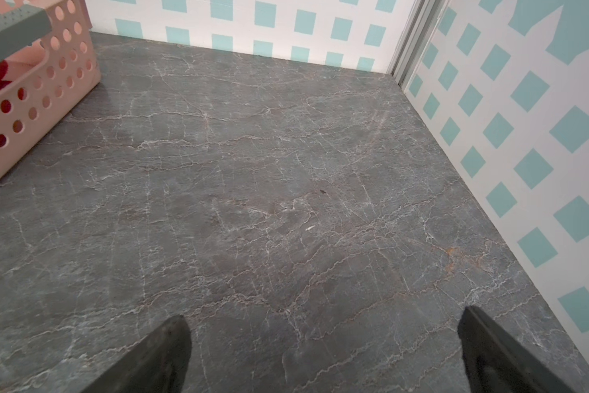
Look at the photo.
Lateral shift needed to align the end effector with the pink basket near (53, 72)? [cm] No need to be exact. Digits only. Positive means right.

-21

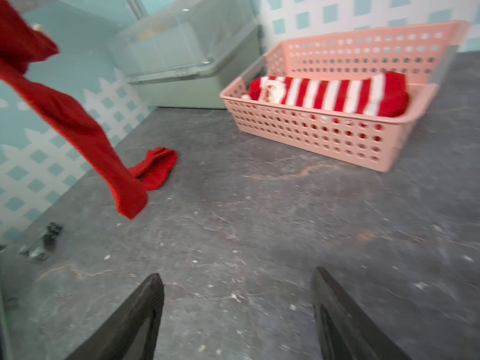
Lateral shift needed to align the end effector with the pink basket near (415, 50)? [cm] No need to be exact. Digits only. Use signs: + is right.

28

